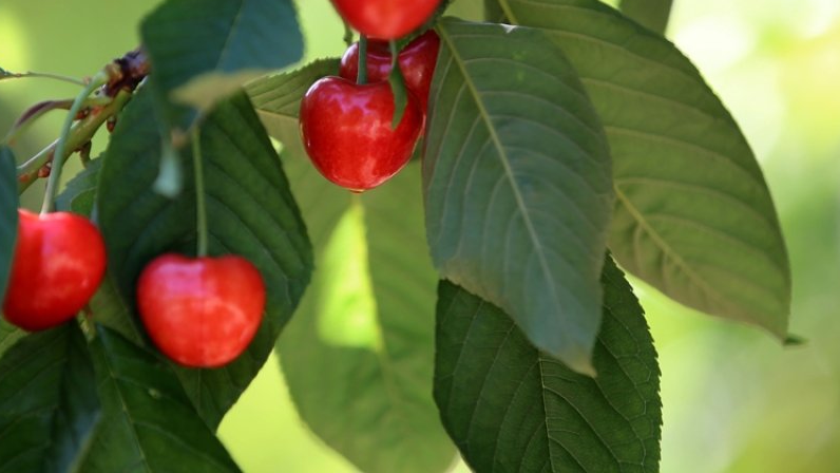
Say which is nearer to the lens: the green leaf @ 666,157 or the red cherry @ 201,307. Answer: The red cherry.
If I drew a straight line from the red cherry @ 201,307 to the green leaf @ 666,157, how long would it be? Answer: 4.1 in.
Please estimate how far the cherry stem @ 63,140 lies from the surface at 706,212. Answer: 4.9 in.
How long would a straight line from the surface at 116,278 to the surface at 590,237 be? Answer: 3.2 in.
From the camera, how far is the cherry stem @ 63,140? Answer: 13.6 in.
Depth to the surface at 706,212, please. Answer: 14.7 in.
